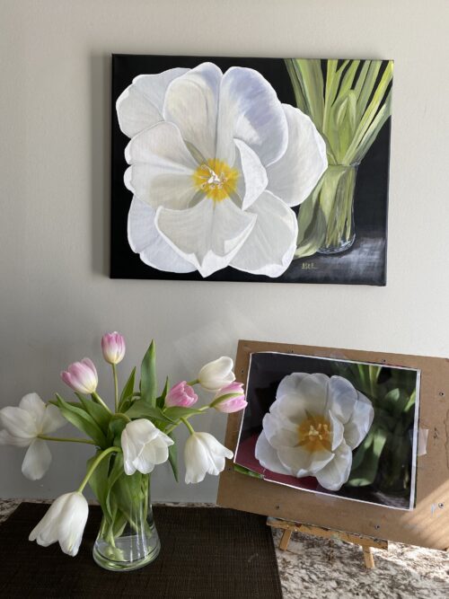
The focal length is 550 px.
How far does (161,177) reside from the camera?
115 centimetres

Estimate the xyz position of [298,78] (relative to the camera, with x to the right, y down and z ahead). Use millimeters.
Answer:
(152, -453, 1129)

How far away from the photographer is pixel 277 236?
1154 mm

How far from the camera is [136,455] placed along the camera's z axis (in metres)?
0.86

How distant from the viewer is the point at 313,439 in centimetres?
107

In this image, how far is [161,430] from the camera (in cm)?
96

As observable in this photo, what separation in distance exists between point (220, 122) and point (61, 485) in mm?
859

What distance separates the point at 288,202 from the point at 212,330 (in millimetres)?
318

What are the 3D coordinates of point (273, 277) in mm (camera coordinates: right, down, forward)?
(103, -47, 1163)

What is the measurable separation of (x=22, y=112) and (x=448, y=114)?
0.89 metres

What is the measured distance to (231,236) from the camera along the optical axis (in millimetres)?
1155

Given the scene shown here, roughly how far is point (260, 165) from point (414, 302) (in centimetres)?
44

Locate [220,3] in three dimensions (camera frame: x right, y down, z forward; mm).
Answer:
(-8, -613, 1139)

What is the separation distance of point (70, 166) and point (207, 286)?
388 mm

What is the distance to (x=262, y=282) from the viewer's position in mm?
1170

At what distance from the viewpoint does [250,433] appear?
3.58 feet

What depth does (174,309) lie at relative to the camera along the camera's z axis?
1199 millimetres

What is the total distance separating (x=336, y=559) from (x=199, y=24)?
1092 mm
